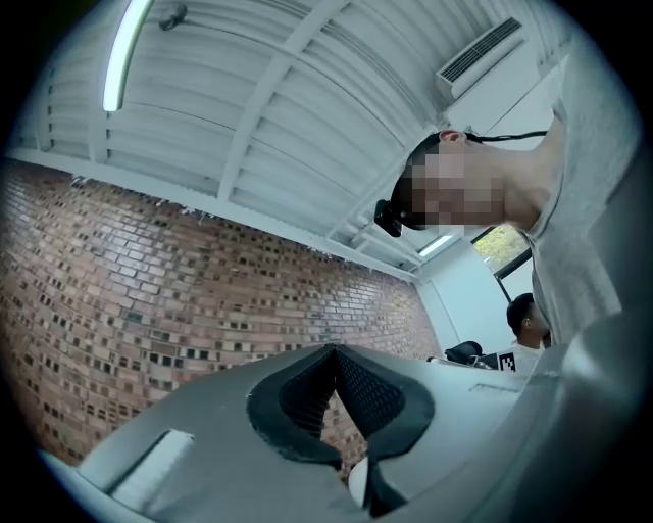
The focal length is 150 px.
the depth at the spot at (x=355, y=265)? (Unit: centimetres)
Approx. 188.4 centimetres
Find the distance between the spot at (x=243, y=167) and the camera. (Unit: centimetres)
Approx. 119.1 centimetres
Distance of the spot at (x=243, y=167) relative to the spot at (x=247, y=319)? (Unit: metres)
Approx. 1.309 metres
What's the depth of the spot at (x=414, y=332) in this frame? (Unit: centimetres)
Approx. 186.2 centimetres
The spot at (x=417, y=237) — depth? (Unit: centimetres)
Approx. 218.7 centimetres
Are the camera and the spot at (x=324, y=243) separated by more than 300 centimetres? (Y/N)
N
